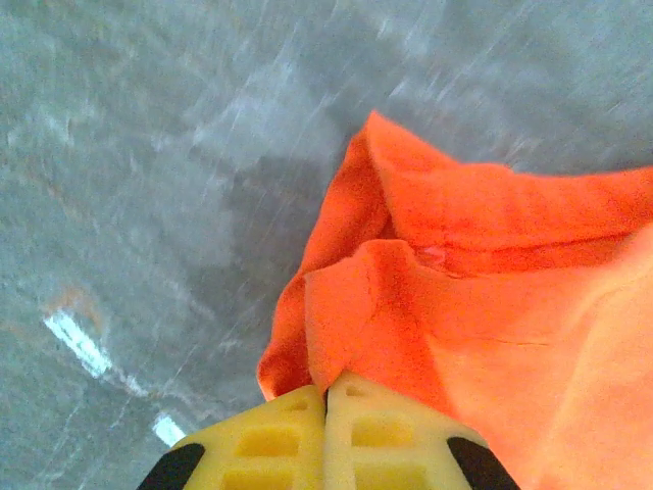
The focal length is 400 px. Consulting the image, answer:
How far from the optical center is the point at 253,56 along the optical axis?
0.376 ft

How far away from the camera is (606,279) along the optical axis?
0.126 meters

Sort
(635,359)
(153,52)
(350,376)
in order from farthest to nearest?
(635,359), (153,52), (350,376)

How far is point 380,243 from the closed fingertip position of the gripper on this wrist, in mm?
45

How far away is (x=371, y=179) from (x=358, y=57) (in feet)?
0.118

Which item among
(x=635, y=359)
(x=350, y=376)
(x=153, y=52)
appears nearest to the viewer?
(x=350, y=376)

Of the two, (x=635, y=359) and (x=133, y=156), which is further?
(x=635, y=359)

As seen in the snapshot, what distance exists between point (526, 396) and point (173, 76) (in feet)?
0.482

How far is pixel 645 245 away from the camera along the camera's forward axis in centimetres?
12.7

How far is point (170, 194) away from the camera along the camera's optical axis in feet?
0.383

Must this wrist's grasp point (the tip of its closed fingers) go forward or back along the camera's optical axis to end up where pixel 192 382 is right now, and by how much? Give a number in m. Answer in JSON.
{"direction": "forward", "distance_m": 0.031}

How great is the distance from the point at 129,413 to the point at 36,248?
0.057 metres

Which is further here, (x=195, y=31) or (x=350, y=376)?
(x=195, y=31)

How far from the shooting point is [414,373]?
0.396 ft

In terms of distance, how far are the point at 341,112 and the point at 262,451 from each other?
92 mm

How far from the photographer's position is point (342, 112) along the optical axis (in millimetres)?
120

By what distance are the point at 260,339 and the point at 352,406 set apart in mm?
56

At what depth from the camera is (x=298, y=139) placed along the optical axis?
119mm

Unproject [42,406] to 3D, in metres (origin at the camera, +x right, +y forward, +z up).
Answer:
(-0.084, 0.120, -0.049)

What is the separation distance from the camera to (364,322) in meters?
0.115

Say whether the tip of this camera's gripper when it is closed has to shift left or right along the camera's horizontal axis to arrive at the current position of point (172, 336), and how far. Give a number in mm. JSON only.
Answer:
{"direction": "left", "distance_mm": 47}

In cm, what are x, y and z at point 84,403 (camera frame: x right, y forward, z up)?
(-7.2, 12.1, -4.8)

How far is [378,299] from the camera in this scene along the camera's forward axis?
12.0cm

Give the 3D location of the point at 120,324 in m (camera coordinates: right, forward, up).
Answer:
(-0.060, 0.120, -0.023)

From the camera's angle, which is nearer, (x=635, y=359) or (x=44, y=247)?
(x=44, y=247)

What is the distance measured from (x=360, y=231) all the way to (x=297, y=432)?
0.066 m

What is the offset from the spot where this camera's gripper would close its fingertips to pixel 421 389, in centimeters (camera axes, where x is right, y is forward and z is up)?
(2.9, 2.7, -0.9)
